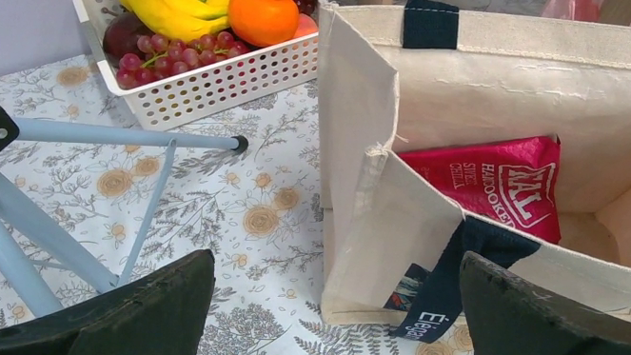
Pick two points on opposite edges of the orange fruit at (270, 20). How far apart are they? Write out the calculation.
Real size ≈ 8.3 cm
Edges: (228, 15), (298, 24)
Size in the image = √((298 - 228)² + (24 - 15)²) = 71 px
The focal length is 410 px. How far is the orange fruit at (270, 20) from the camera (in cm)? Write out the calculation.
Depth = focal length · real size / size in the image = 410 · 8.3 / 71 = 47.9 cm
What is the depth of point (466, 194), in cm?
45.0
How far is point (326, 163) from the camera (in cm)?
37.6
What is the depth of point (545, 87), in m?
0.30
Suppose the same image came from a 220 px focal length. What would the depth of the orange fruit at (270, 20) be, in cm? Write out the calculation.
Depth = focal length · real size / size in the image = 220 · 8.3 / 71 = 25.7 cm
